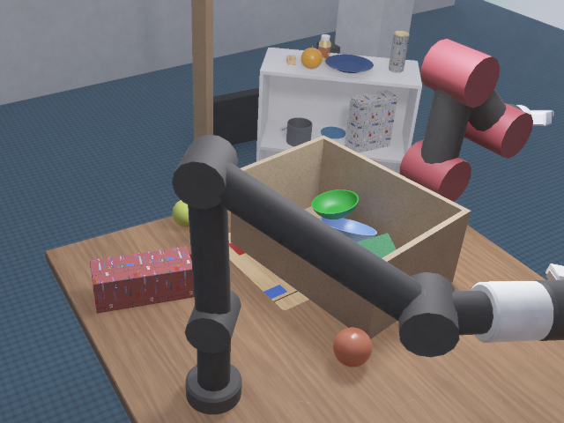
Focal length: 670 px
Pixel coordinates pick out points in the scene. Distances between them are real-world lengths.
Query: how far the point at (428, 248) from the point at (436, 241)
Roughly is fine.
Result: 23 millimetres
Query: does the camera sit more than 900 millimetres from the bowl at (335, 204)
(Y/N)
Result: Y
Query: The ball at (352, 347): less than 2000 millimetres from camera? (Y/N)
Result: Y
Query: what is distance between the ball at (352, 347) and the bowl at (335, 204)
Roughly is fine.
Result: 415 millimetres
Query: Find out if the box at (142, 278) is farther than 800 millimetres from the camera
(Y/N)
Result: Y
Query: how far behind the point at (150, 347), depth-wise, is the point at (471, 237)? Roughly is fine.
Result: 330 millimetres
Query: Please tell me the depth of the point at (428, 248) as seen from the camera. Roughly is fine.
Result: 1180 millimetres
